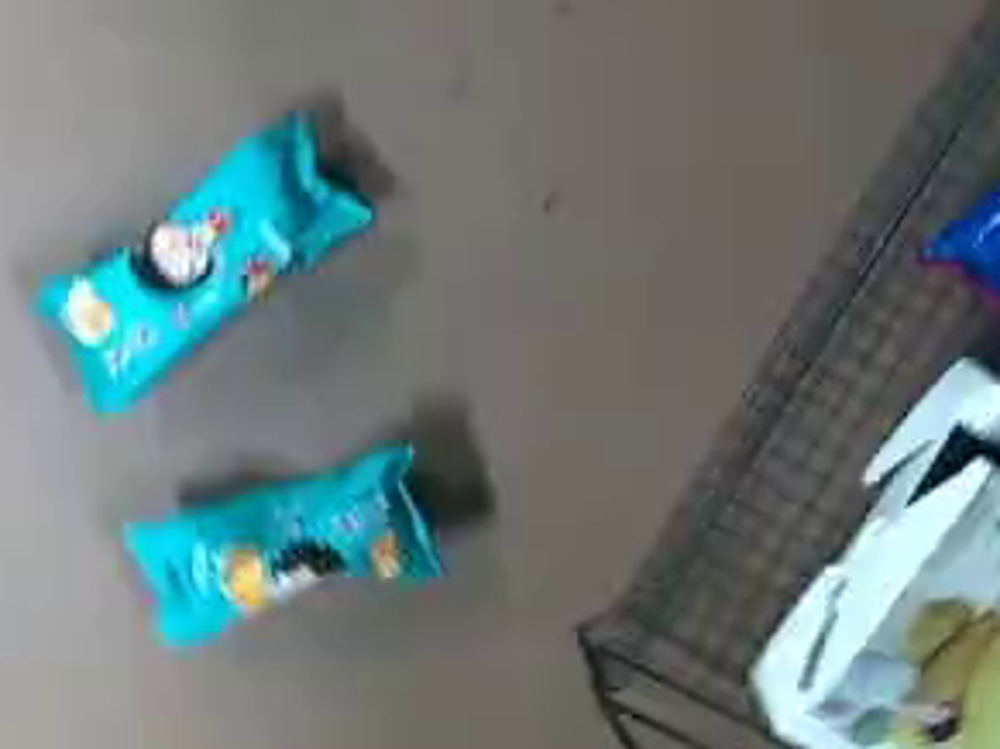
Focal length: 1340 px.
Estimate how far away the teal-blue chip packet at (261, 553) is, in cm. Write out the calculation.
Actual size ≈ 11.0 cm
Opposite edges: (150, 584), (418, 510)
Size in pixels = √((418 - 150)² + (584 - 510)²) = 278 px
Depth = focal length × actual size / size in pixels = 1340 × 11.0 / 278 = 53.0 cm
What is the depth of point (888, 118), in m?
0.52
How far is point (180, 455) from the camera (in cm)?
54.9
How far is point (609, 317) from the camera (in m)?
0.53
